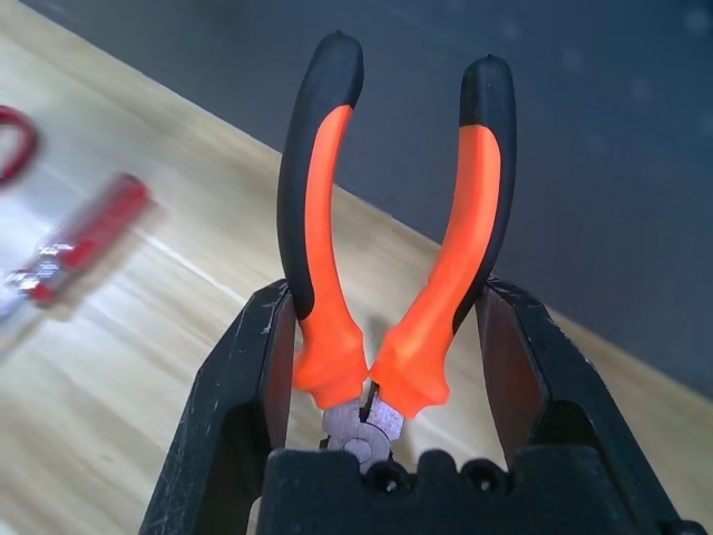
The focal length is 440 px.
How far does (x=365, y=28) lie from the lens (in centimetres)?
19.1

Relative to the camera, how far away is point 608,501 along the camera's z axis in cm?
5.6

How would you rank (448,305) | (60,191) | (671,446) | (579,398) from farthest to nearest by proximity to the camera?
1. (60,191)
2. (671,446)
3. (448,305)
4. (579,398)

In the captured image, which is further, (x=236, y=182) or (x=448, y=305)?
(x=236, y=182)

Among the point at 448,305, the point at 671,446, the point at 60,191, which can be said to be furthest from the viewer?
the point at 60,191

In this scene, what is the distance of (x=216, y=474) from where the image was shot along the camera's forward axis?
0.07m

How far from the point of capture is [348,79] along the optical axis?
0.10 metres

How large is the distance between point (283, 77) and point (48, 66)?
0.21 m

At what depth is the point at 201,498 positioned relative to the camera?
62 mm

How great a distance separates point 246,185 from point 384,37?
13.7cm

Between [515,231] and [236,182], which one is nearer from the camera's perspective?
[515,231]

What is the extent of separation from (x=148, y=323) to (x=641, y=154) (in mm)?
240

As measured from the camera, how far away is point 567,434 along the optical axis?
0.08m

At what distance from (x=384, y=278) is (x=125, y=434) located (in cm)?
15.6

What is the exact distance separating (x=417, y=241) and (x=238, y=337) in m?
0.20

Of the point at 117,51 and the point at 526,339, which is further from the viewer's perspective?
the point at 117,51

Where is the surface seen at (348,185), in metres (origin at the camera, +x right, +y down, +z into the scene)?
(-0.002, -0.051, 0.279)

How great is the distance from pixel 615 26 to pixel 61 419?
277 mm

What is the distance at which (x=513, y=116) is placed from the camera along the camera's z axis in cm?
10.7

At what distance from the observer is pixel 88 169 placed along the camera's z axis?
28.7 centimetres

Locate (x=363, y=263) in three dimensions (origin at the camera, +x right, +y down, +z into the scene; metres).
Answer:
(0.007, -0.001, 0.264)

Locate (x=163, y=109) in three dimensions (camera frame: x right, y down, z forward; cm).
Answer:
(-13.6, -11.3, 31.8)

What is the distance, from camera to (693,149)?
0.15 metres
